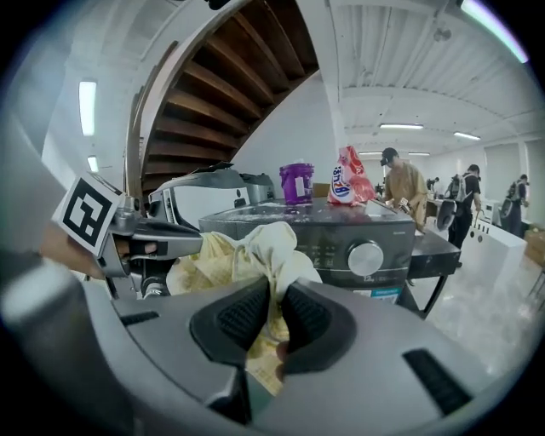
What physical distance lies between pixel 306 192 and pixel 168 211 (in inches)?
31.49

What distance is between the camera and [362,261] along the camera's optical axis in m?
0.186

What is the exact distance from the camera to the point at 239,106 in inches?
46.24

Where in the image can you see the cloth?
[255, 255]

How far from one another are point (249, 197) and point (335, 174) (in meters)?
1.018

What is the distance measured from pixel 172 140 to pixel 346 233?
1.760 metres

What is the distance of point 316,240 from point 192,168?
6.482 feet

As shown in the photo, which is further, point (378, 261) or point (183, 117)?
point (183, 117)

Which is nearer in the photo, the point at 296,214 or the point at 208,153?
the point at 296,214

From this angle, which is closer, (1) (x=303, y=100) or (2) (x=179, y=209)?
(2) (x=179, y=209)

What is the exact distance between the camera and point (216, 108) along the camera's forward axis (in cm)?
109.2

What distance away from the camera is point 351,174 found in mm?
333

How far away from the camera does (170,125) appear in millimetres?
875

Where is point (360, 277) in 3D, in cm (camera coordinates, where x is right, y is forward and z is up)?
(15.6, 20.0, -11.6)

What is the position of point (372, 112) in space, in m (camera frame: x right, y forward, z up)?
(2.223, 2.076, 2.364)

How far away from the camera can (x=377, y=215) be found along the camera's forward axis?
0.682ft

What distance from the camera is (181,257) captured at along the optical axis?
0.140m

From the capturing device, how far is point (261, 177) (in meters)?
1.392
